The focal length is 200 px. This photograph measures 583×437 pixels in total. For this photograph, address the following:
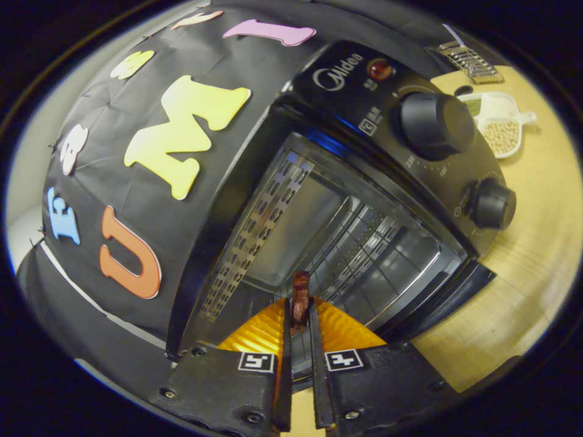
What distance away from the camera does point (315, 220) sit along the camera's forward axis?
12.46 inches

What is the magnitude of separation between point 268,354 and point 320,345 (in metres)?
0.027

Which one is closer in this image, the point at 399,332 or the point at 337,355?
the point at 337,355

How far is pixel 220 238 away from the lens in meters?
0.084

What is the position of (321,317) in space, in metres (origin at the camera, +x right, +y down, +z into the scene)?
(0.018, 0.069, 0.103)

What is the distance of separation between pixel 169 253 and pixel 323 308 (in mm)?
435

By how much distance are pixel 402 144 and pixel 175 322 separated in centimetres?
19.1

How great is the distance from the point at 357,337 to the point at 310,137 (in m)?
0.109

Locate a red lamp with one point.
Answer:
[379,68]

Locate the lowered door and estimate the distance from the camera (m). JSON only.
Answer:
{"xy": [438, 303], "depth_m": 0.105}

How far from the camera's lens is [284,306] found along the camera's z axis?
0.388 ft

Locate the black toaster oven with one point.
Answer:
(390, 109)

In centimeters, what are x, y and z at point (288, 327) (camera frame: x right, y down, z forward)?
(-0.2, 6.9, 9.2)

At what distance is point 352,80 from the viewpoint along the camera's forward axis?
55mm

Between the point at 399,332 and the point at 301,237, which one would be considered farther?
the point at 301,237

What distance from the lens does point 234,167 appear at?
7.3 cm

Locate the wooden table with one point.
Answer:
[535, 254]

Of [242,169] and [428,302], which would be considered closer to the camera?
[242,169]

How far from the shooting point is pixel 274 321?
0.099 m

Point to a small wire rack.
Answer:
(469, 60)

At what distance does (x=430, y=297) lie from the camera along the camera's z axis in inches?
4.38

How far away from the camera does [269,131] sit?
0.069 metres
